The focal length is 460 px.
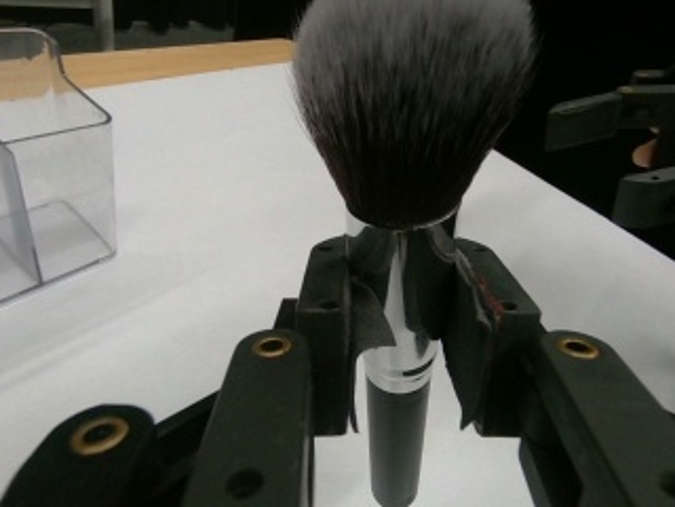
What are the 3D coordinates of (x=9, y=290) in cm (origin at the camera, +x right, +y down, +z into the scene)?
(-15.6, 1.8, 22.1)

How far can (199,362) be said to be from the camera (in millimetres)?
230

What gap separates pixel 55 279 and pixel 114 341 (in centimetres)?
4.8

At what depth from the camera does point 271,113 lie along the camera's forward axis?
1.414 ft

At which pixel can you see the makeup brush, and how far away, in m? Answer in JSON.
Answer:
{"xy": [410, 127], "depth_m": 0.069}

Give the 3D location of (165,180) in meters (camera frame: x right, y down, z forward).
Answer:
(-0.119, -0.051, 0.321)

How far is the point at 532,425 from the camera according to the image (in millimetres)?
71

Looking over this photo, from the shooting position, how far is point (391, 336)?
0.300 feet

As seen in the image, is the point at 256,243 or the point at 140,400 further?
the point at 256,243

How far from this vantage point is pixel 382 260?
0.084 m

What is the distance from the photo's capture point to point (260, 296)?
0.890 ft

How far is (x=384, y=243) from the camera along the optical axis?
82 mm

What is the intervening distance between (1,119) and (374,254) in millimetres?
230

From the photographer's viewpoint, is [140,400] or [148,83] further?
[148,83]

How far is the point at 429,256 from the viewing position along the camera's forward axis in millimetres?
84

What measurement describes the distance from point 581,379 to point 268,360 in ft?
0.143

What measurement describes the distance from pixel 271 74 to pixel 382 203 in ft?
1.501

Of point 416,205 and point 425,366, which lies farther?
point 425,366
